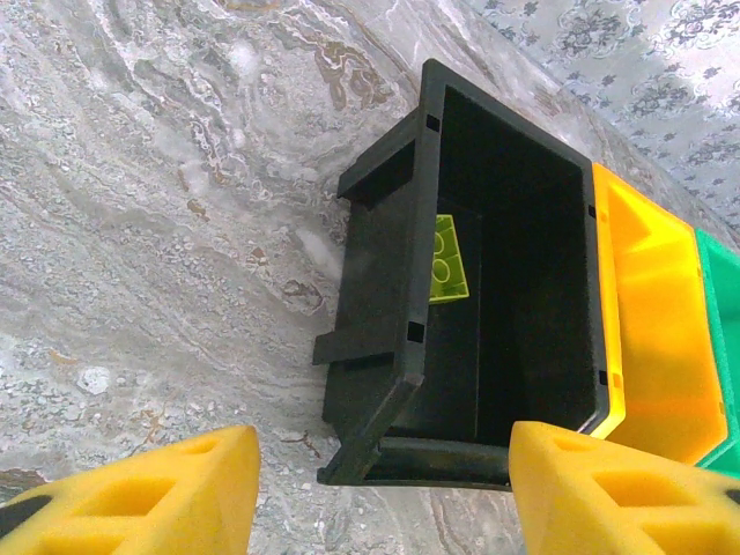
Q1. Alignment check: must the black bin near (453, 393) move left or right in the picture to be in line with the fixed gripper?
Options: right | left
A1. left

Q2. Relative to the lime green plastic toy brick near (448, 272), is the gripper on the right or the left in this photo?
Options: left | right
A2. left

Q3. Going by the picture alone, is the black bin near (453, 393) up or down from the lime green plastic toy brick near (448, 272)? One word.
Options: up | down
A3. down

